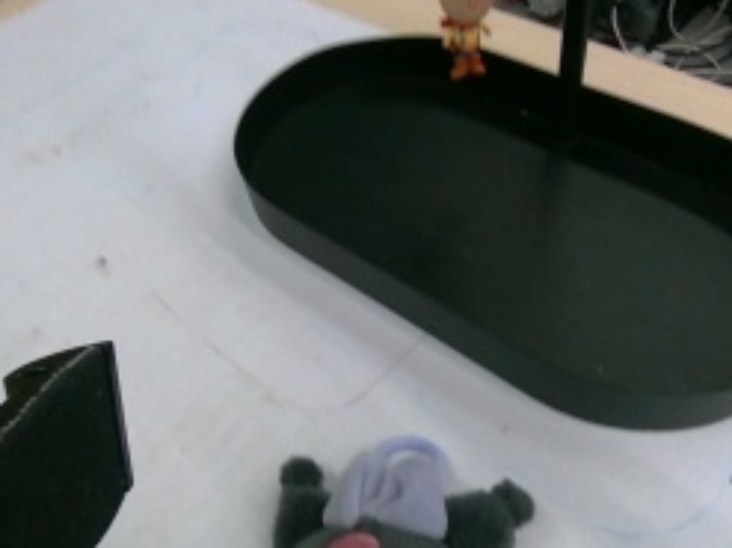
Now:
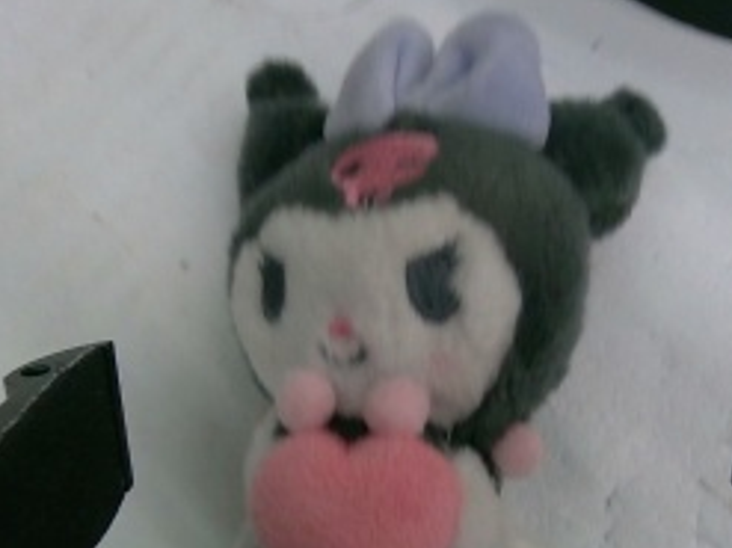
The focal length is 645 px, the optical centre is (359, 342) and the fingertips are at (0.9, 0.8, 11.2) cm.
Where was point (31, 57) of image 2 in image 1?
[146, 440]
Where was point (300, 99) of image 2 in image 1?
[311, 486]
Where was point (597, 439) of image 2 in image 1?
out of view
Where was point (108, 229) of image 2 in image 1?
out of view
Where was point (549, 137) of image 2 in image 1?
[448, 531]
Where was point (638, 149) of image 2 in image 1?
[509, 526]
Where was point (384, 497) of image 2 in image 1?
out of view
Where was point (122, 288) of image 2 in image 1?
out of view
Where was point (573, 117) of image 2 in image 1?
[468, 509]
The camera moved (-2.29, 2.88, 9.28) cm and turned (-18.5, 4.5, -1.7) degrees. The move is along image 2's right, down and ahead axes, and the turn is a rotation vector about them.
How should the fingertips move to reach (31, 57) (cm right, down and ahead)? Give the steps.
Match in image 1: (146, 440)
Lens distortion: small
Corrected for the turn = (146, 440) rotated by (18.5, -4.5, 1.7) degrees = (87, 222)
Parallax in y = 222 - 57 = 165 px
Pixels from centre = 222 - 342 = -120 px
Depth = (focal length * move down - pixels from centre * move ahead) / parallax = (645 * 2.88 - (-120) * 9.28) / 165 = (1857.6 - (-1113.6)) / 165 = 2971.2 / 165 = 18.0 cm
Right of the camera ~ -9.3 cm
Down from the camera ~ -8.0 cm
Offset = (right, down, depth) - fingertips = (-9.3, -8.0, 18.0) - (0.9, 0.8, 11.2) = (-10.2, -8.8, 6.8) cm
If I closed now, would that point be between the fingertips? no
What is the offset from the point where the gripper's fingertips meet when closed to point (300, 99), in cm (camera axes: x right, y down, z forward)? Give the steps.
Match in image 1: (311, 486)
Lens distortion: small
Corrected for the turn = (311, 486) rotated by (18.5, -4.5, 1.7) degrees = (259, 273)
Parallax in y = 273 - 99 = 174 px
Pixels from centre = 273 - 342 = -69 px
Depth = (focal length * move down - pixels from centre * move ahead) / parallax = (645 * 2.88 - (-69) * 9.28) / 174 = (1857.6 - (-640.32)) / 174 = 2497.92 / 174 = 14.4 cm
Right of the camera = (x - centre x) * depth / focal length = (300 - 359) * 14.4 / 645 = -1.3 cm
Down from the camera = (y - centre y) * depth / focal length = (99 - 342) * 14.4 / 645 = -5.4 cm
Offset = (right, down, depth) - fingertips = (-1.3, -5.4, 14.4) - (0.9, 0.8, 11.2) = (-2.2, -6.2, 3.2) cm
If I closed now, would that point be between the fingertips? no
